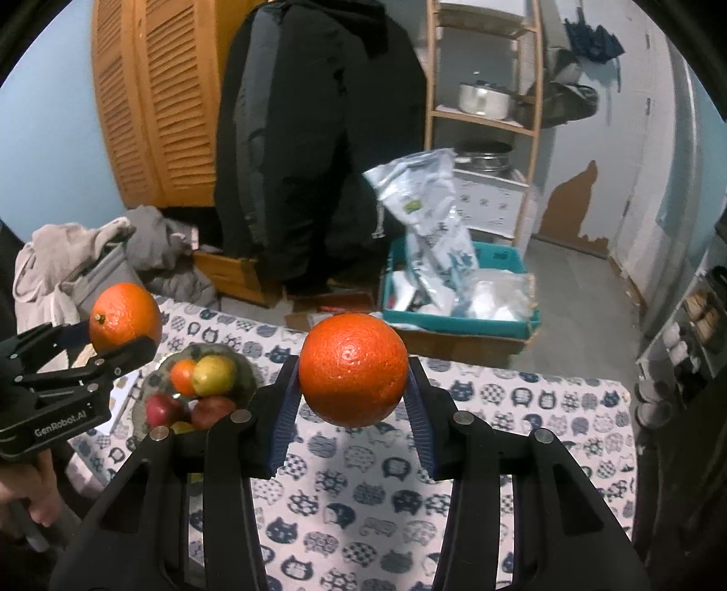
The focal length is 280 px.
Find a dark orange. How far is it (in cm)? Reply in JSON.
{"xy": [354, 362], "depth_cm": 9.4}
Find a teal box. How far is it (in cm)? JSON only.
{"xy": [490, 255], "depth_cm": 69.0}
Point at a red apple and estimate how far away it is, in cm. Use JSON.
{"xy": [165, 409], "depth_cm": 32.3}
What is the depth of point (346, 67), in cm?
44.7
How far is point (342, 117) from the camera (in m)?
0.50
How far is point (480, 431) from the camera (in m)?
0.07
